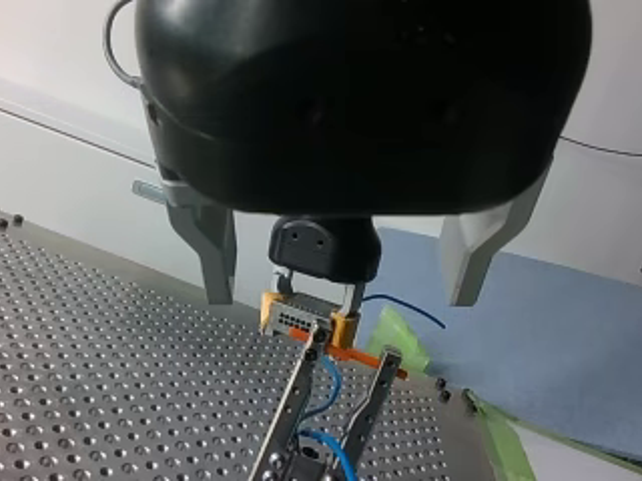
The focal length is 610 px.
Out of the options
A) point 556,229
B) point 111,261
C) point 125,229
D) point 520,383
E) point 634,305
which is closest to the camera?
point 111,261

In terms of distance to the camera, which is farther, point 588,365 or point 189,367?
point 588,365

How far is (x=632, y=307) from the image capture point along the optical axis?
0.997 m

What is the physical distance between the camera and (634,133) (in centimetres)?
126.2

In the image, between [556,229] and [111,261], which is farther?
[556,229]

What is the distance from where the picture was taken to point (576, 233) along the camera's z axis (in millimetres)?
1303

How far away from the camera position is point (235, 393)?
0.475 metres

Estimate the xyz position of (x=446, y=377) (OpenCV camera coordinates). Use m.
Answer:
(0.148, 0.163, 0.725)

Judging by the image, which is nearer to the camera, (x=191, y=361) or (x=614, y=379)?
(x=191, y=361)

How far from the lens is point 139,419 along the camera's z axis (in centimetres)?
39.5

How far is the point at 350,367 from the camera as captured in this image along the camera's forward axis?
61.5cm

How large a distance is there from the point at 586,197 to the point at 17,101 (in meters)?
1.147

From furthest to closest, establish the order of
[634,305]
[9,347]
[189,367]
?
[634,305], [189,367], [9,347]

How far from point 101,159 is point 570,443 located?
0.904 meters

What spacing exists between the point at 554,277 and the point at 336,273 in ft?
2.530

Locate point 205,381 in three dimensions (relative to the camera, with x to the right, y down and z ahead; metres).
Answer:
(-0.092, 0.113, 0.479)

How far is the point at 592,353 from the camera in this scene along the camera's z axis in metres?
0.833

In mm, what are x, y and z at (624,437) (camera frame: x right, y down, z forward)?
(338, 220, 689)

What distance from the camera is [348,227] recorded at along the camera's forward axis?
377 millimetres

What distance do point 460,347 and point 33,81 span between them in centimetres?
109.0

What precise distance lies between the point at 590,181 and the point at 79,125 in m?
1.024

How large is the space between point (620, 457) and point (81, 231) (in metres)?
0.960

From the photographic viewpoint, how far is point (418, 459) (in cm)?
48.3
